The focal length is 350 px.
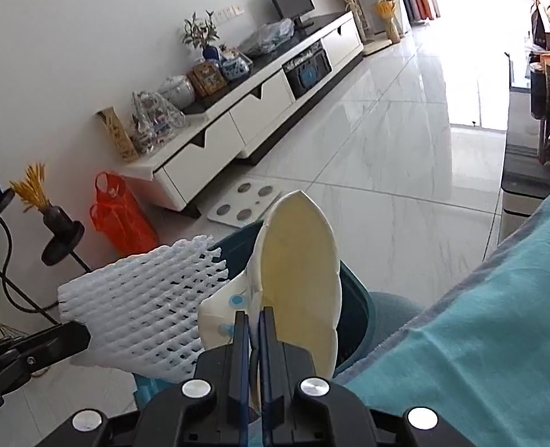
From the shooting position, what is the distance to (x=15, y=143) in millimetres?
1191

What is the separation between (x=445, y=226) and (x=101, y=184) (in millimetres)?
1455

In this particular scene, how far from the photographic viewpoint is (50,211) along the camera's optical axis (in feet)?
3.820

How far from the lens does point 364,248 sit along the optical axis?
1.151 meters

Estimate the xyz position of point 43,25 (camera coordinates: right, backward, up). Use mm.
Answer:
(-1046, -1158, 938)

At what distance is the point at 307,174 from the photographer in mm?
1587

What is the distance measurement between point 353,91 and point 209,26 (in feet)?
3.239

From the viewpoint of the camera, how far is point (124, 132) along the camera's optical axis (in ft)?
4.885

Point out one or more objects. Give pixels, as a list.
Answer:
- net [146,307]
- bin [352,313]
- cup [297,273]

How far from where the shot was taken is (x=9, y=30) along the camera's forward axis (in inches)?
40.98

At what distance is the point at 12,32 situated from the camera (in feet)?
3.464

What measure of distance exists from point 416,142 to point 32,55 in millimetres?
1817

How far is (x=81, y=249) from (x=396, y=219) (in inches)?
55.14

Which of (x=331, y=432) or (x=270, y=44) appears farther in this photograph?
(x=270, y=44)

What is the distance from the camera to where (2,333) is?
117.9cm

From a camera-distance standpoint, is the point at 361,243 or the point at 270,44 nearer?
the point at 361,243

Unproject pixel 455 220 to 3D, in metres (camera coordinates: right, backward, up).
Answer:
(0.623, -1.092, 0.015)

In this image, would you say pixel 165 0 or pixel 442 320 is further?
pixel 165 0
